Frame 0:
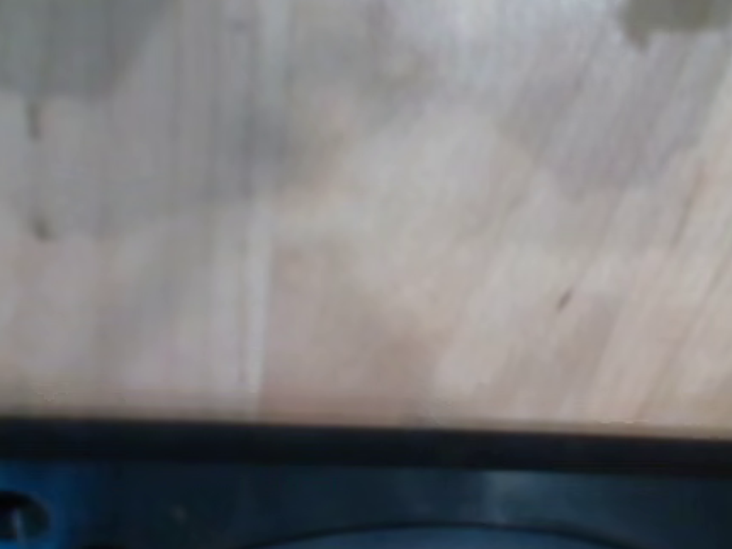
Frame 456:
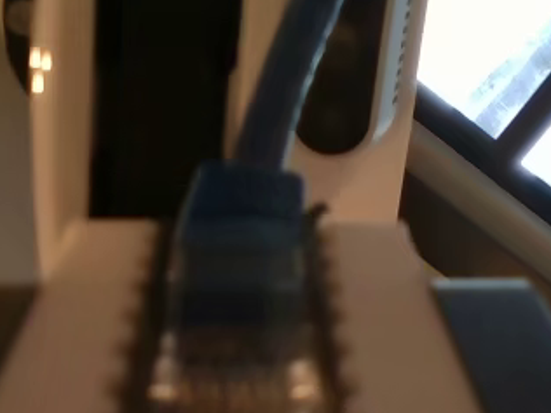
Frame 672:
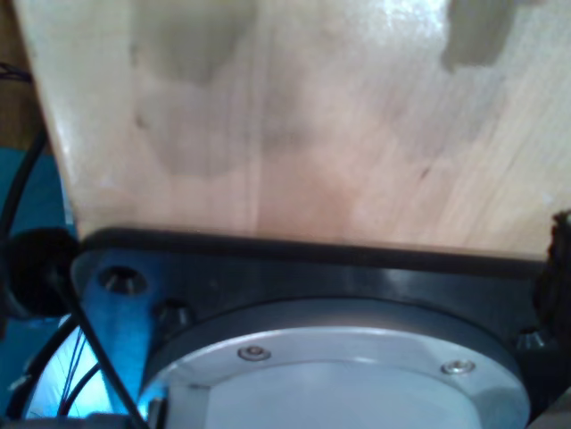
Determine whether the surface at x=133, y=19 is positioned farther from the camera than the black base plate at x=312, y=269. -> Nope.
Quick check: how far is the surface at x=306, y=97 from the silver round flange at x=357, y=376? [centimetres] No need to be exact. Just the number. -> 7
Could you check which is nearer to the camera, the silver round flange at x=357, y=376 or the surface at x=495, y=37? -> surface at x=495, y=37
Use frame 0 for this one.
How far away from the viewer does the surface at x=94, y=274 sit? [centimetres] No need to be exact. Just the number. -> 12
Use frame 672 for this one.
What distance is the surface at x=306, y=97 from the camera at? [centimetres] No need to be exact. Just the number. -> 10
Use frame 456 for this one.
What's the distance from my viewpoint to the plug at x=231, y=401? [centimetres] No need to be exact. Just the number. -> 9
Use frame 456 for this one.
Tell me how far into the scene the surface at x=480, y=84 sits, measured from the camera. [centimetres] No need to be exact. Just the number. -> 234
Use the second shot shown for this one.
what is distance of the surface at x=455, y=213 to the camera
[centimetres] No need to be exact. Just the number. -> 216
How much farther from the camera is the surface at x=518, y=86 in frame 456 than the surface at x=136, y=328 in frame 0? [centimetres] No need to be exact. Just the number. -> 220
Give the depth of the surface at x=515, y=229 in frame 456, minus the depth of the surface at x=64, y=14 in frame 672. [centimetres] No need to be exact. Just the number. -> 203
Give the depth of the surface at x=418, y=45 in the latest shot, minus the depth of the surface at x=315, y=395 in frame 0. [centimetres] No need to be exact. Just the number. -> -4
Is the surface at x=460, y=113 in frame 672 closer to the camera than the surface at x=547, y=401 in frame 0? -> Yep.
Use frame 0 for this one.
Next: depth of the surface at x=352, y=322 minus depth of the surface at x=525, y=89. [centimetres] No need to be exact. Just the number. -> 2
